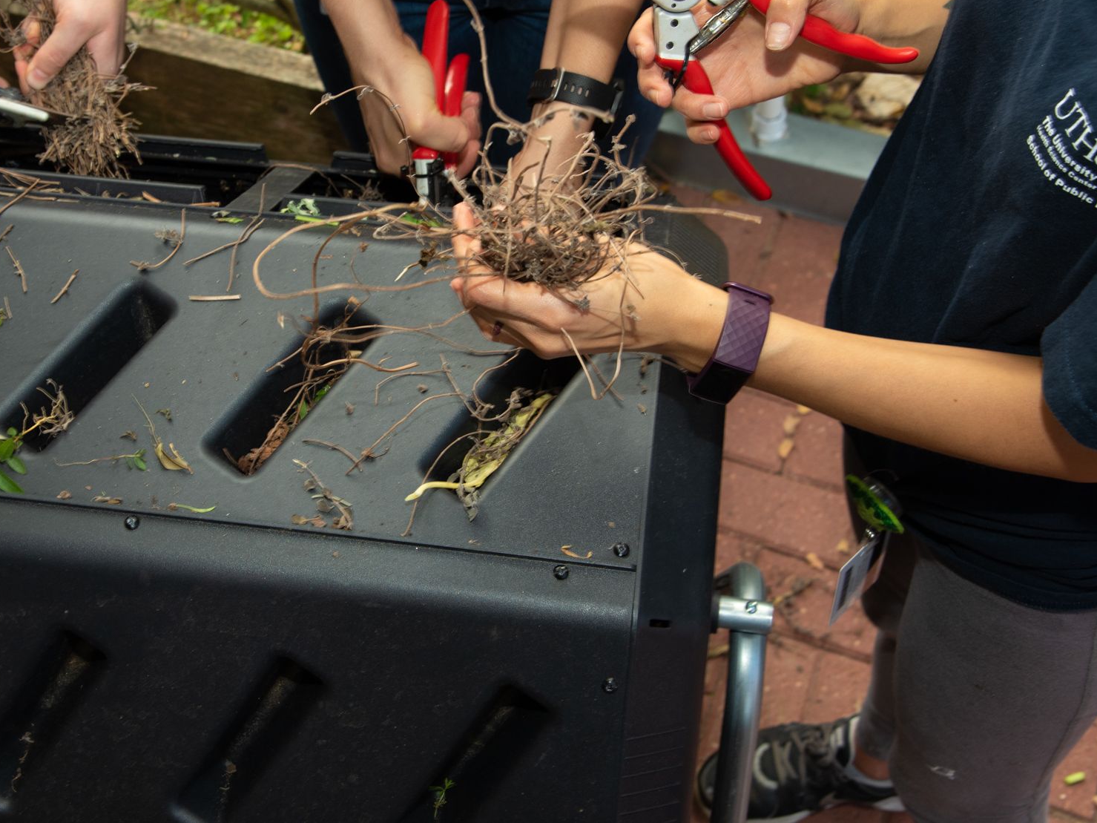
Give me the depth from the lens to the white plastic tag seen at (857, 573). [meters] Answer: 0.904 m.
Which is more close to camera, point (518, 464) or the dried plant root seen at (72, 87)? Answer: Point (518, 464).
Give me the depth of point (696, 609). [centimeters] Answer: 77.9 cm.
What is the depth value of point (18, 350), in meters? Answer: 0.890 m.
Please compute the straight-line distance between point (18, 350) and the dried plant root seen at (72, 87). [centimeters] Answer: 21.1 cm.
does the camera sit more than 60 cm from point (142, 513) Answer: Yes.
